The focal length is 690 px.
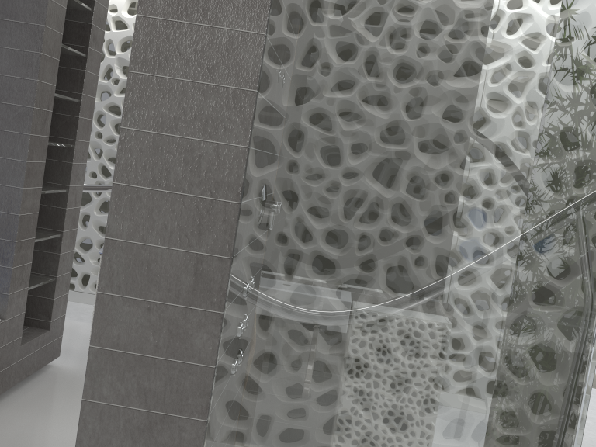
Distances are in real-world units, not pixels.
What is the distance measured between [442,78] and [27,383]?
3.20 metres

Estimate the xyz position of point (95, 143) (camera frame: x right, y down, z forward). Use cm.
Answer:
(-188, -74, 640)

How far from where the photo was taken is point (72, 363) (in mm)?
4344

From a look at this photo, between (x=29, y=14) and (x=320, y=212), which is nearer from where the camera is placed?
(x=320, y=212)

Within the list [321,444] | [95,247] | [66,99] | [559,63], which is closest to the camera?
[559,63]

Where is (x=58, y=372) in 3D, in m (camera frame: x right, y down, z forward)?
(-1.43, 0.88, 4.15)

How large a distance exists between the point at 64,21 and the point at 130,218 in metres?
2.30

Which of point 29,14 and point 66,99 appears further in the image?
point 66,99

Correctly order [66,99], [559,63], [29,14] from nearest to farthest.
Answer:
[559,63], [29,14], [66,99]

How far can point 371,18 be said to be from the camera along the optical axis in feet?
5.19

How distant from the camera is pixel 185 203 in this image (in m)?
1.64

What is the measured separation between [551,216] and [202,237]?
82 cm

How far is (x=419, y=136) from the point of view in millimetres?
1596

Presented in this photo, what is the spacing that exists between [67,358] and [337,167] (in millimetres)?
3355

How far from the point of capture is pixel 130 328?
1673 mm

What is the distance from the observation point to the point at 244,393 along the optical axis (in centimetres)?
167

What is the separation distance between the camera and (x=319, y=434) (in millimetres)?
1663

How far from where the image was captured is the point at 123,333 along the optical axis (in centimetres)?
167

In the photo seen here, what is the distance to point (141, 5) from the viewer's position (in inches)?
63.5

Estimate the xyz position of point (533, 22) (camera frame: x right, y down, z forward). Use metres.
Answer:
(0.54, -0.46, 1.56)

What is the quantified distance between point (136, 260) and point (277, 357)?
16.2 inches

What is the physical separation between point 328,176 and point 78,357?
133 inches
